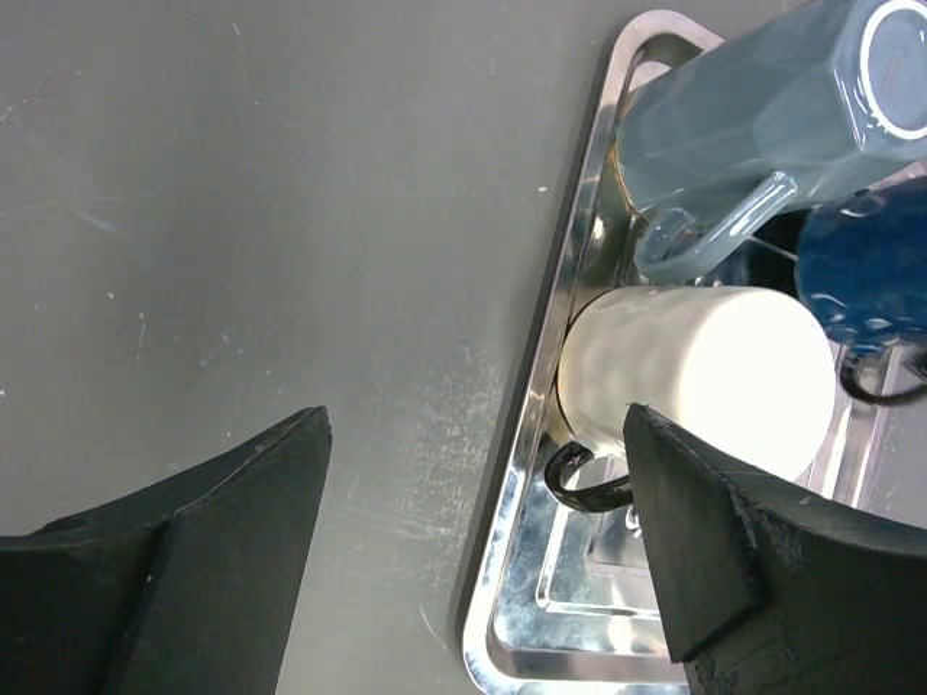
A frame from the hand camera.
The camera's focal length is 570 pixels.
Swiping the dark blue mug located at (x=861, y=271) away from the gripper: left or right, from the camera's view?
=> right
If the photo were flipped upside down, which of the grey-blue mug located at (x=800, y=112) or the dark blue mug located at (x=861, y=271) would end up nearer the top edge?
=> the dark blue mug
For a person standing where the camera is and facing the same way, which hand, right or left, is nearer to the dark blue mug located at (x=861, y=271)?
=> right
